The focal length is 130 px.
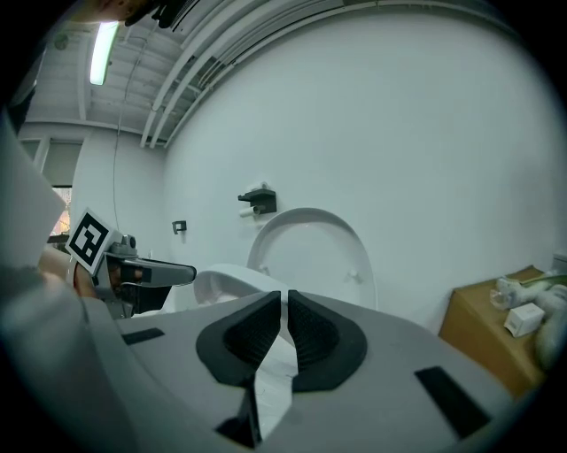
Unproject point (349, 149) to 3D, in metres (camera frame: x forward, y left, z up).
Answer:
(0.451, -0.255, 0.297)

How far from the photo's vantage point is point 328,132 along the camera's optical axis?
48.7 cm

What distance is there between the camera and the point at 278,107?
23.76 inches

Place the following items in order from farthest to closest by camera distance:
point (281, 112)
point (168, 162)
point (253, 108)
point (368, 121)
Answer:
point (168, 162) → point (253, 108) → point (281, 112) → point (368, 121)

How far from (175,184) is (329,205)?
1812 mm

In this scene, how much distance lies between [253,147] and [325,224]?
642 millimetres

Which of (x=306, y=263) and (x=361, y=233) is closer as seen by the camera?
(x=306, y=263)

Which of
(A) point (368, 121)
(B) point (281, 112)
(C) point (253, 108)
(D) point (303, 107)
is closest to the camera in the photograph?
(A) point (368, 121)

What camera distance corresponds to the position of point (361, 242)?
0.27 m

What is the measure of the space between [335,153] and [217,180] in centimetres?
79.5

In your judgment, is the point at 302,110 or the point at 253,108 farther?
the point at 253,108

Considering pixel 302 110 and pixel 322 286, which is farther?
pixel 302 110

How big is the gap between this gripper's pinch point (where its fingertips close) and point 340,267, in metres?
0.24

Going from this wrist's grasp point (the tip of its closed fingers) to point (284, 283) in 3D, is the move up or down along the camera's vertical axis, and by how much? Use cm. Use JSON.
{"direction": "down", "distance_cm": 11.3}

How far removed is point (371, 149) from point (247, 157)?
637 millimetres

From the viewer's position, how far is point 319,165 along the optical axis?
1.698 feet

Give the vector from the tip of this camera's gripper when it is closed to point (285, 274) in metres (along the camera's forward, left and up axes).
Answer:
(0.265, -0.012, -0.086)

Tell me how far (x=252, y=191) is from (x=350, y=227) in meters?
0.46

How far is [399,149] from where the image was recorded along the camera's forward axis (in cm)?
35.6

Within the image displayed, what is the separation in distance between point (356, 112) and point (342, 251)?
566 mm

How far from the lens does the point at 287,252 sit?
38.0 cm

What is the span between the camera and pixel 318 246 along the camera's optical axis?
33.9 cm

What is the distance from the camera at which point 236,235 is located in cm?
78.9

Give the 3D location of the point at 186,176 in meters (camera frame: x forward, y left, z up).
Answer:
(1.193, 1.032, 0.527)

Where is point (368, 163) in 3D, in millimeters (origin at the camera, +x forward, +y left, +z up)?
(421, -310, 232)

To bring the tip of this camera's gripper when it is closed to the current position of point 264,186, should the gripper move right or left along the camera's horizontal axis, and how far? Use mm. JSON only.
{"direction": "left", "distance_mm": 86}

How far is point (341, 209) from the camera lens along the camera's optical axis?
0.48m
